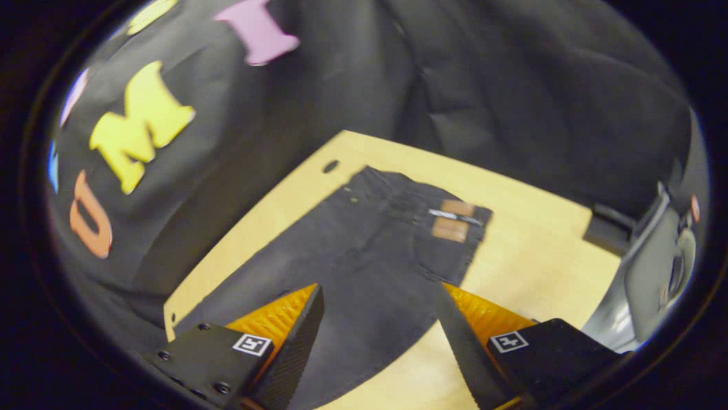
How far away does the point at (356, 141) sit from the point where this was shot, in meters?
0.622 meters.
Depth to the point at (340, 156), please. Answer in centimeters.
It's 60.0 centimeters away.
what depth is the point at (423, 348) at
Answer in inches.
7.7 inches.
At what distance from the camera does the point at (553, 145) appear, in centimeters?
The point at (553, 145) sits about 60.6 centimeters away.
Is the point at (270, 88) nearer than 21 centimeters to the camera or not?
No.
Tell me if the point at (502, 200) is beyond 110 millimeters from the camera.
Yes.
